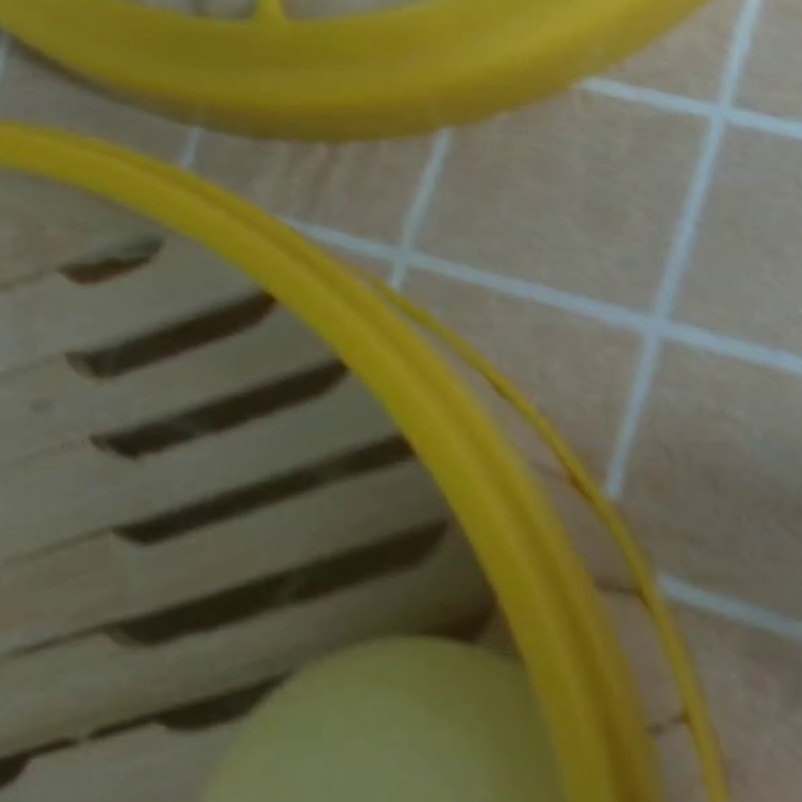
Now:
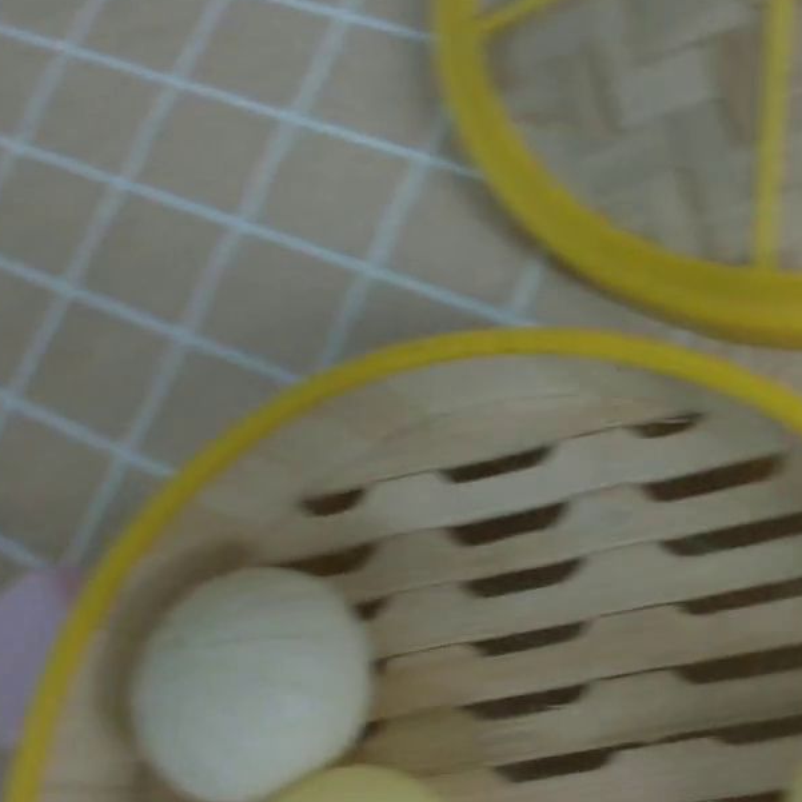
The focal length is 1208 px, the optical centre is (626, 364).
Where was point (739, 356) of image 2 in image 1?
[267, 164]
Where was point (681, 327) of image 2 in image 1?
[187, 130]
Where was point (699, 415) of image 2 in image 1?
[158, 243]
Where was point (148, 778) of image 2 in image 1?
out of view
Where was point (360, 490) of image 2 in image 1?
out of view
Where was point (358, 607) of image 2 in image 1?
out of view
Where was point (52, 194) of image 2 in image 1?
out of view
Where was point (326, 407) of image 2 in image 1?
out of view
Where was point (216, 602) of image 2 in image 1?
out of view
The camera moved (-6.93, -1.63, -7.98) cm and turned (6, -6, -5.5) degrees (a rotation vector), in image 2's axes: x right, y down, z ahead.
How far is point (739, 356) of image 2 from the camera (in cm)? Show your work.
Match in image 1: (267, 164)
Lens distortion: small
Corrected for the turn = (267, 164) rotated by (-6, 6, 5.5) degrees = (418, 269)
Parallax in x = 418 - 739 = -321 px
Pixels from centre = 418 - 626 = -208 px
Depth = (focal length * move right - pixels from centre * move ahead) / parallax = (1208 * (-6.93) - (-208) * (-7.98)) / (-321) = (-8371.44 - 1659.84) / (-321) = -10031.28 / (-321) = 31.3 cm
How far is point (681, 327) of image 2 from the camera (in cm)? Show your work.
Match in image 1: (187, 130)
Lens distortion: small
Corrected for the turn = (187, 130) rotated by (-6, 6, 5.5) degrees = (348, 231)
Parallax in x = 348 - 681 = -333 px
Pixels from centre = 348 - 626 = -278 px
Depth = (focal length * move right - pixels from centre * move ahead) / parallax = (1208 * (-6.93) - (-278) * (-7.98)) / (-333) = (-8371.44 - 2218.44) / (-333) = -10589.88 / (-333) = 31.8 cm
